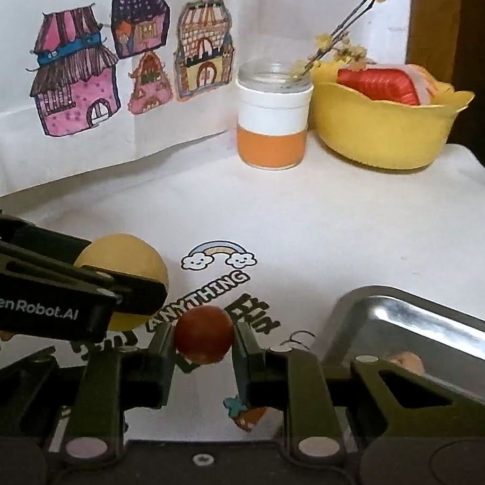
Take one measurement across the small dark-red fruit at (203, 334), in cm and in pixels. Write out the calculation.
Real size ≈ 2.1 cm
Edge pixels: (203, 305), (203, 364)
Size in the image = 364 - 305 = 59 px
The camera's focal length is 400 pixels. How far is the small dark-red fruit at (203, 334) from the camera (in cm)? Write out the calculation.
Distance = focal length * real size / size in the image = 400 * 2.1 / 59 = 14.2 cm
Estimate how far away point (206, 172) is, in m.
0.43
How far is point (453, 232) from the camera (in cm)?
33.7
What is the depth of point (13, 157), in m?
0.31
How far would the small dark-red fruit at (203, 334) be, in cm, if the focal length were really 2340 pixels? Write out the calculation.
Distance = focal length * real size / size in the image = 2340 * 2.1 / 59 = 83.3 cm
